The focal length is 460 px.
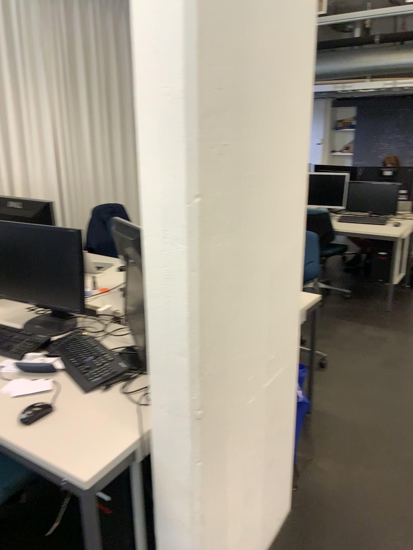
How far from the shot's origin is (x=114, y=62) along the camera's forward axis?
4.49 meters

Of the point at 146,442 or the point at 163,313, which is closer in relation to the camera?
the point at 163,313

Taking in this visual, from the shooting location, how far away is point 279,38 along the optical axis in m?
1.27

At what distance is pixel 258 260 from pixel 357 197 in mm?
3662

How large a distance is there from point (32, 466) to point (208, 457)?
490mm

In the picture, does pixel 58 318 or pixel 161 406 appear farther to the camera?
pixel 58 318

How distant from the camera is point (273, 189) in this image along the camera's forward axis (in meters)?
1.39

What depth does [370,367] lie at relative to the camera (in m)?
3.21

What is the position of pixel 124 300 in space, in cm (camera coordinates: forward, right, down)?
(193, -34, 13)

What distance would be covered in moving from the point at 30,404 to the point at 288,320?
0.93 metres

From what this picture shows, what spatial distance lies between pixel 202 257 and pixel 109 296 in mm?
1515

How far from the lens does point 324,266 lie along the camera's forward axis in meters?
4.72

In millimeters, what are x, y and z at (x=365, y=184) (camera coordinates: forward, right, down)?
(4719, 1651, -870)

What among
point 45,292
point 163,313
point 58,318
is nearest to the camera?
point 163,313

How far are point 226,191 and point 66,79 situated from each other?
3470 mm

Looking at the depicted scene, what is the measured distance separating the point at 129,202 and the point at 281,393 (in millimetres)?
3623

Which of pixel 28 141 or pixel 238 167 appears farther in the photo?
pixel 28 141

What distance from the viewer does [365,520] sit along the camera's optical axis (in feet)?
6.38

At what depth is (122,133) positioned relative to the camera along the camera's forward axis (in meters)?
4.74

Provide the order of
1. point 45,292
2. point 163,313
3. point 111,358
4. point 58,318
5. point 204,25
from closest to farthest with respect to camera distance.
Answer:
point 204,25
point 163,313
point 111,358
point 45,292
point 58,318

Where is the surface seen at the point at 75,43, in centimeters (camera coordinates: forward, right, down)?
(405, -115, -200)

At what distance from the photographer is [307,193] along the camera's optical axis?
4.88 m

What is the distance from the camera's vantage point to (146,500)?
140cm
